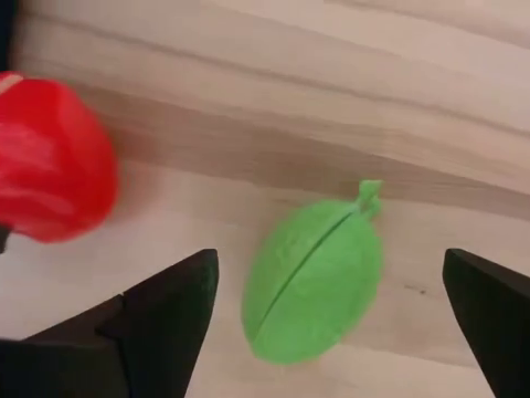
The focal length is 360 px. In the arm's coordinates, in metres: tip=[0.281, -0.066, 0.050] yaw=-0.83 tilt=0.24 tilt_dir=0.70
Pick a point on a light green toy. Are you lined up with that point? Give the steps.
Light green toy: pixel (317, 269)
Going straight down, the gripper lands at: (332, 244)
Gap right in the image ≈ -0.005 m
Gap up in the image ≈ -0.009 m
Image right, in the arm's axes = (cos(yaw), sin(yaw)) = (cos(-0.83), sin(-0.83)) = (0.675, -0.738)
Image up, in the arm's axes = (-sin(yaw), cos(yaw)) = (0.738, 0.675)
Move = gap right · image right + gap up · image up = -0.005 · (0.675, -0.738) + (-0.009) · (0.738, 0.675) = (-0.010, -0.002) m
Goal = tip + move = (0.281, -0.066) + (-0.010, -0.002) = (0.271, -0.068) m
Distance to move = √((-0.010)² + (-0.002)²) = 0.010 m
Lined up (within 0.02 m)? 0.010 < 0.02, so yes
